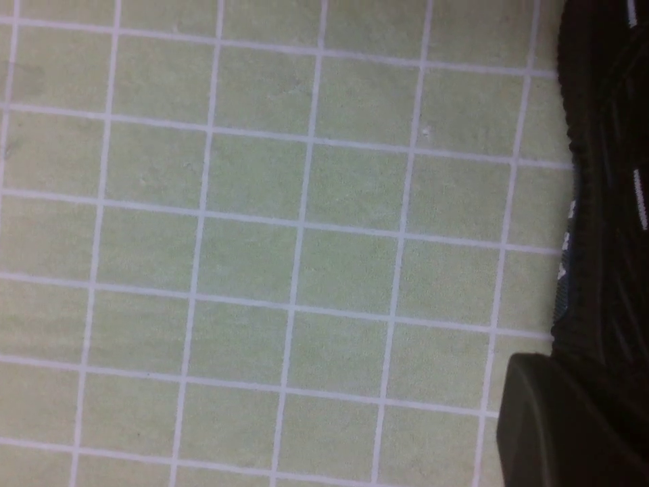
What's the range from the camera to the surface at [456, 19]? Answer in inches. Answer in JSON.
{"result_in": 11.6}

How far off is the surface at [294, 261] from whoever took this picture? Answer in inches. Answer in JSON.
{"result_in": 11.5}

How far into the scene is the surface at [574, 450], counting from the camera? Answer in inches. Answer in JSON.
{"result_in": 3.5}

